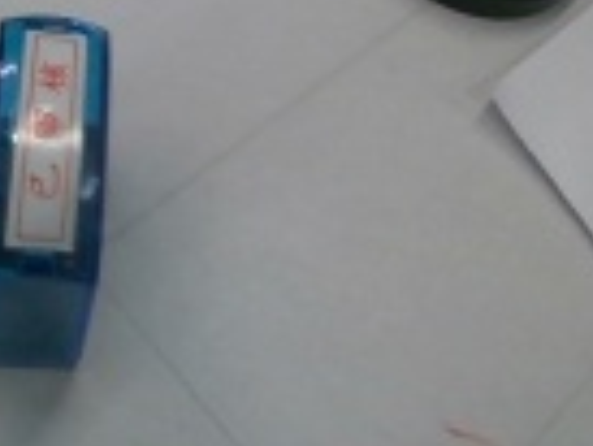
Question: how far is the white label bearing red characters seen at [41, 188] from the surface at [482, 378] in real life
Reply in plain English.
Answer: approx 11.3 centimeters

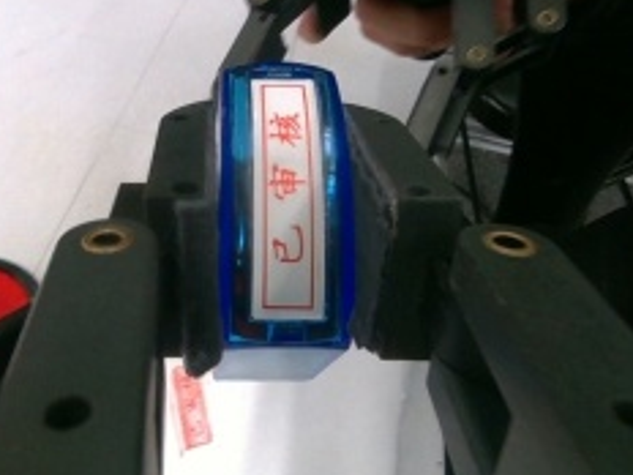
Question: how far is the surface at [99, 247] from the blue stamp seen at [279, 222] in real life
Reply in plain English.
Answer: approx 3.3 centimeters

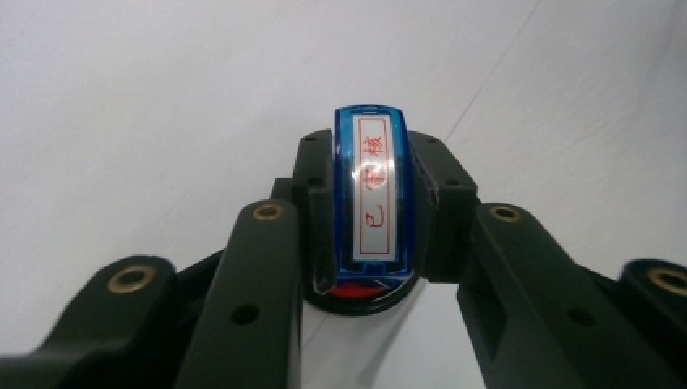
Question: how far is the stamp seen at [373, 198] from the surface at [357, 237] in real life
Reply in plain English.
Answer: approx 1.2 centimeters

